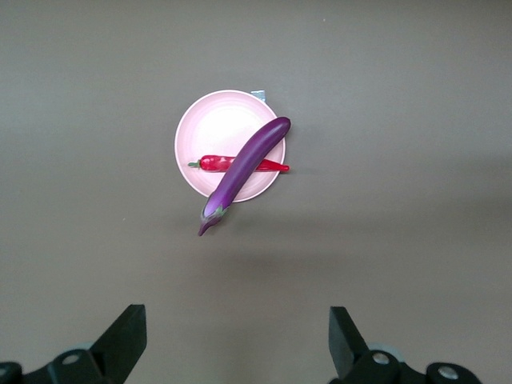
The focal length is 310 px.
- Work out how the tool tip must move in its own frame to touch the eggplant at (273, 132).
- Right 0.034 meters, up 0.135 meters and forward 0.357 meters.
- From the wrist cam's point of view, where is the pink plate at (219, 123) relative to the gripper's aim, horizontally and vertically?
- Left 0.061 meters and up 0.157 meters.
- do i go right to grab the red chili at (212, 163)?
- Nope.
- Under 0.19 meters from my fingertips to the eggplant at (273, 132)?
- Nope.
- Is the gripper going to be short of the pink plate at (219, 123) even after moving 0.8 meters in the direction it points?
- Nope.
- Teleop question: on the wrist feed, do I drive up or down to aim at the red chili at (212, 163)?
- Up.
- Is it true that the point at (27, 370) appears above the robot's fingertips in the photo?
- Nope.
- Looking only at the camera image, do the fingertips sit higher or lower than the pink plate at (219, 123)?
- Lower.
